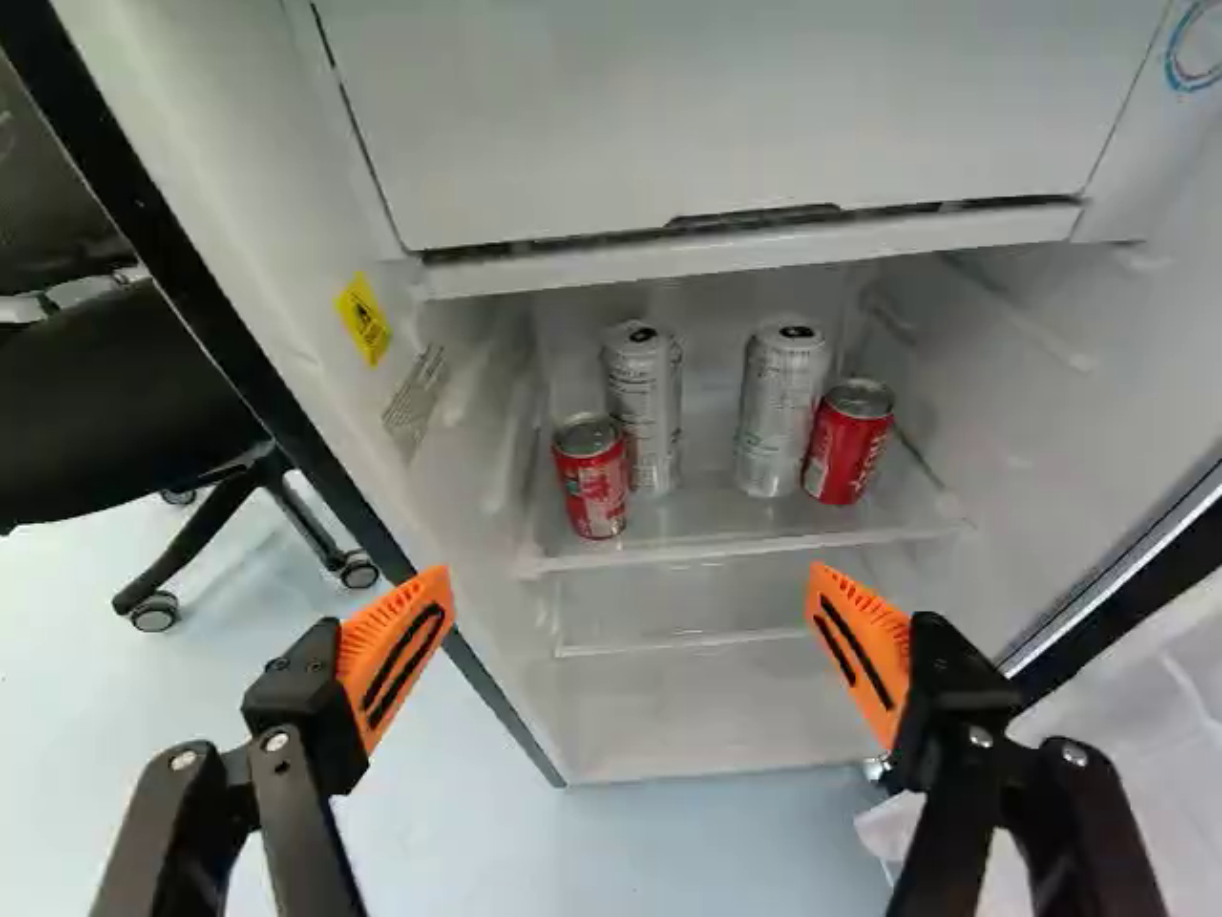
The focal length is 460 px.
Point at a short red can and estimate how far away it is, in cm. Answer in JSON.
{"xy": [590, 482], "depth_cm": 36.3}
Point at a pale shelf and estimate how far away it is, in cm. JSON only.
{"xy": [709, 516], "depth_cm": 42.9}
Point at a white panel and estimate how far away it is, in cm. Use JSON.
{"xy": [728, 115], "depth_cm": 18.7}
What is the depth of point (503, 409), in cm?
39.3
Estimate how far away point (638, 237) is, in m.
0.24
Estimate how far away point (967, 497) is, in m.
0.40
